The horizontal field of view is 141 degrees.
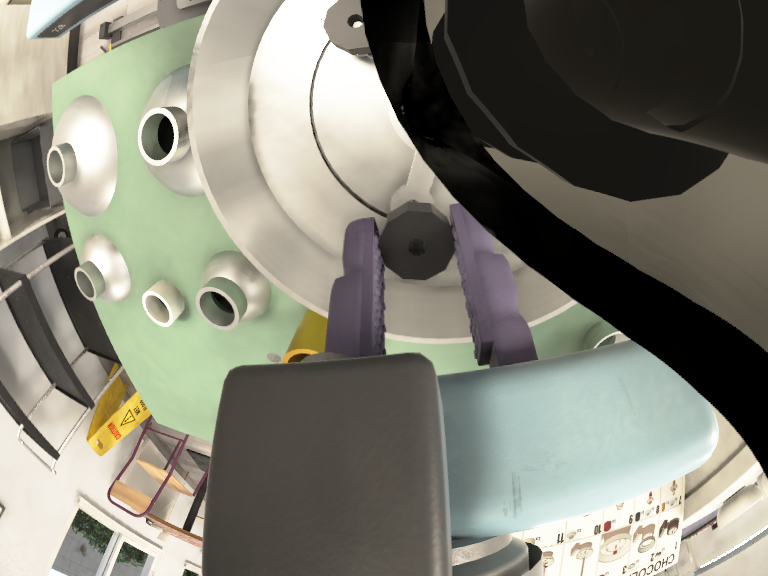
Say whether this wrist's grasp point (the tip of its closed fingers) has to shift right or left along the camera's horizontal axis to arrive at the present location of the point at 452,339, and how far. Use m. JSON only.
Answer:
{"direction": "right", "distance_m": 0.037}

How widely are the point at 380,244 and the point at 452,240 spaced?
25 millimetres

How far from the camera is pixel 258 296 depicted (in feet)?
0.90

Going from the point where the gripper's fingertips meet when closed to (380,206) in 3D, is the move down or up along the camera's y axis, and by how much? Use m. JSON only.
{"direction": "up", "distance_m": 0.021}

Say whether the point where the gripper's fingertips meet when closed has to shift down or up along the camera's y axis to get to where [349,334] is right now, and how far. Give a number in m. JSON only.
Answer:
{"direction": "down", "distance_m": 0.034}

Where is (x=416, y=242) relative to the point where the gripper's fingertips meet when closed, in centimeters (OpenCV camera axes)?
(1.4, 0.4, 0.2)

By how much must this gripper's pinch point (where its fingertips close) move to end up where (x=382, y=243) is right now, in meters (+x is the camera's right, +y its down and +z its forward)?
(0.001, 0.006, -0.010)

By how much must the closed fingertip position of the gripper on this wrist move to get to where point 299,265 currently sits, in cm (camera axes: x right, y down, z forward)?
(-4.3, 1.0, 4.1)

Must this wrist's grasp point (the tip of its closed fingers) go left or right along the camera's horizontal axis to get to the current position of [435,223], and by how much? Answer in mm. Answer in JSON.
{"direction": "right", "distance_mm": 18}

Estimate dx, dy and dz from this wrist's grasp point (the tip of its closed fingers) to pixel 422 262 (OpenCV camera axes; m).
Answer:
(0.015, 0.012, -0.007)

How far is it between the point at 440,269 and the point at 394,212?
1.03 inches

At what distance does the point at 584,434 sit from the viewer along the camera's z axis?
0.139ft

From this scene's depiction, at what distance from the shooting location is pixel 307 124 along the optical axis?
0.453 feet

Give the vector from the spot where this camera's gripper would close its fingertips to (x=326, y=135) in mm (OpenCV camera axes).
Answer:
(-27, -54, 23)

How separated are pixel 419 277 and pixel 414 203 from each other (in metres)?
0.03

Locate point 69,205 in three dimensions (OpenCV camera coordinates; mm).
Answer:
(-411, -108, 250)

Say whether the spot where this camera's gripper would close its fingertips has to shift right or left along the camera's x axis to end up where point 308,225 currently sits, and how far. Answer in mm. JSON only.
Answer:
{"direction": "left", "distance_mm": 40}

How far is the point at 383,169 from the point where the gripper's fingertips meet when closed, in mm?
48

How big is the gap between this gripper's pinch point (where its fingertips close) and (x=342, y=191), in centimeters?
5.2

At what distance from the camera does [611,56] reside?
2.1 centimetres
